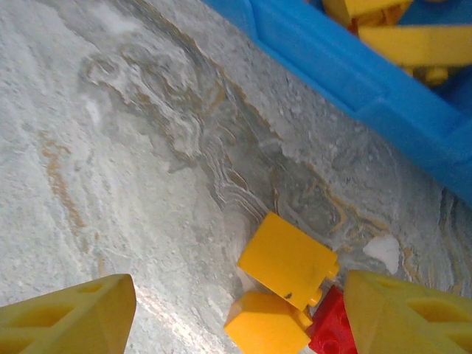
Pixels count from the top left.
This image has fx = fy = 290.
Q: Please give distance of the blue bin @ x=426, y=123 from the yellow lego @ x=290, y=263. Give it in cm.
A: 8.3 centimetres.
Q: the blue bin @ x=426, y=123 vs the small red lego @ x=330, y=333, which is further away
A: The small red lego.
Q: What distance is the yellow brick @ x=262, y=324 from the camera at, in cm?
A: 13.7 centimetres.
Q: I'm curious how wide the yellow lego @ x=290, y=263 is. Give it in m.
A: 0.038 metres.
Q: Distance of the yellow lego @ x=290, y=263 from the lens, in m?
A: 0.138 metres.
